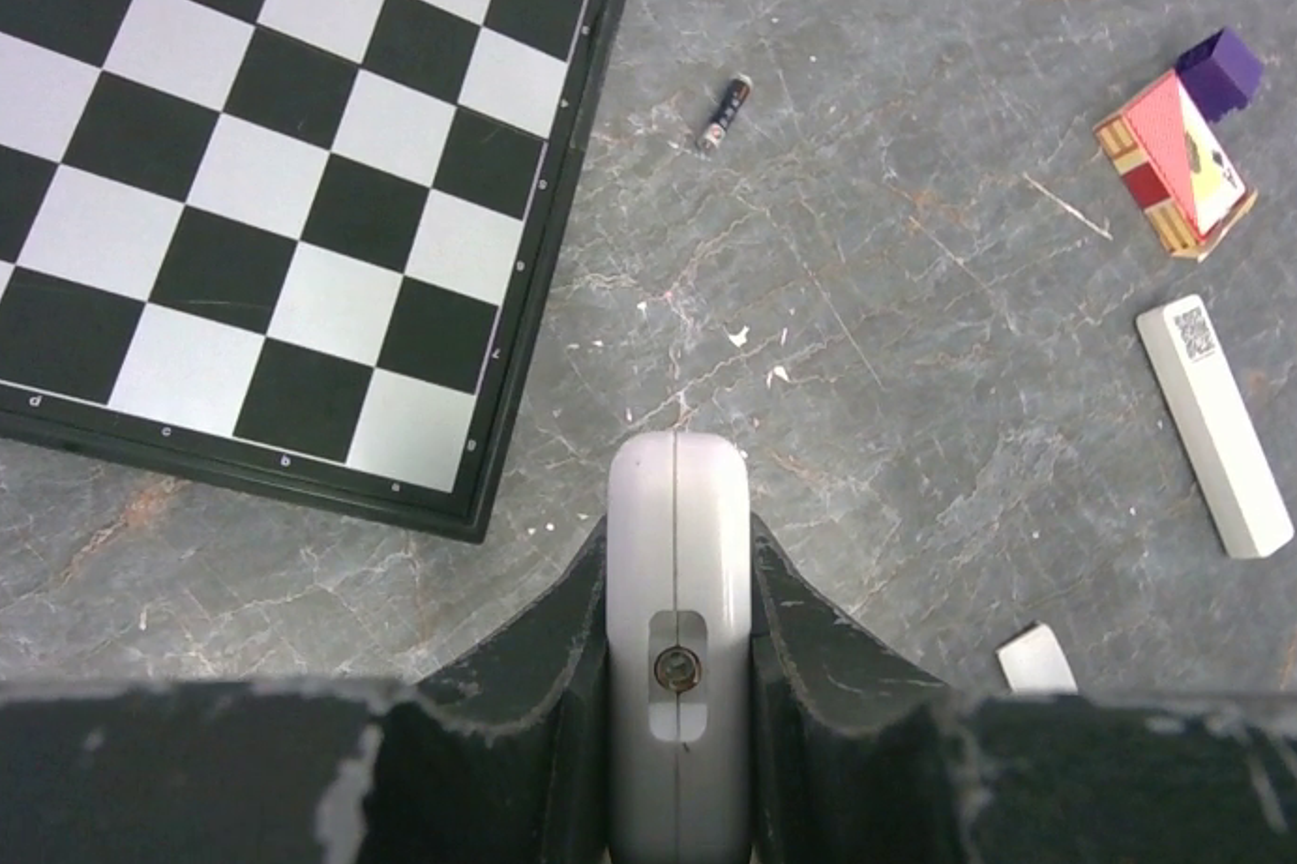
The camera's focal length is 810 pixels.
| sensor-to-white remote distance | 90 mm |
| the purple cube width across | 45 mm |
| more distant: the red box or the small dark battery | the red box |
